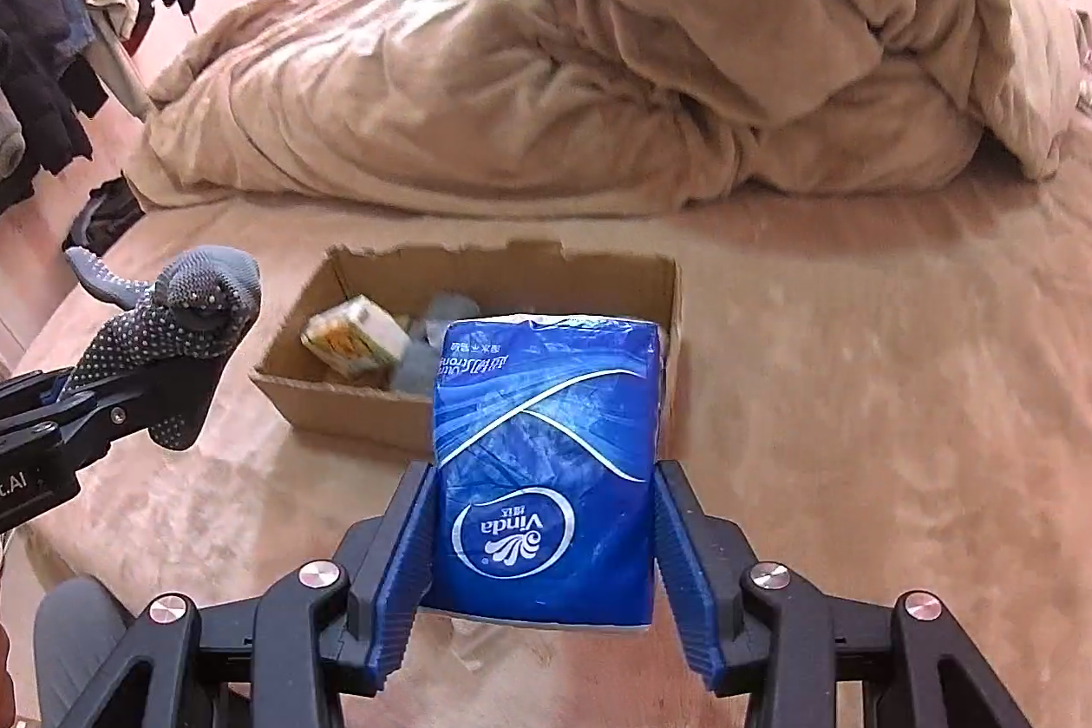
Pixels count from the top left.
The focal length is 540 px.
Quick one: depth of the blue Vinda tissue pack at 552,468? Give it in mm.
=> approximately 111 millimetres
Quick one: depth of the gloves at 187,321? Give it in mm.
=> approximately 126 millimetres
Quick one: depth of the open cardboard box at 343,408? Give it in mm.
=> approximately 297 millimetres
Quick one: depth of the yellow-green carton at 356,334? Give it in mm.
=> approximately 320 millimetres
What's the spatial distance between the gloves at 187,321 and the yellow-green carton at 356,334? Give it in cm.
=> approximately 20 centimetres
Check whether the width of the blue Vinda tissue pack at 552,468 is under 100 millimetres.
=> yes
